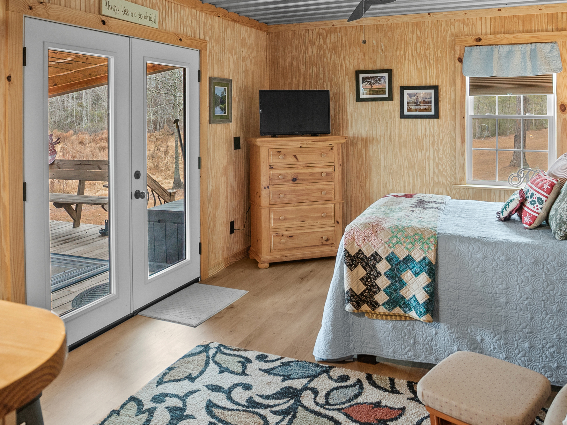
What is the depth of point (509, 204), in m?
3.473
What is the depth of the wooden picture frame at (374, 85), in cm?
539.6
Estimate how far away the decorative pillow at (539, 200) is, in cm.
331.0
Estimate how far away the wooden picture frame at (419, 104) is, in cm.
522.6
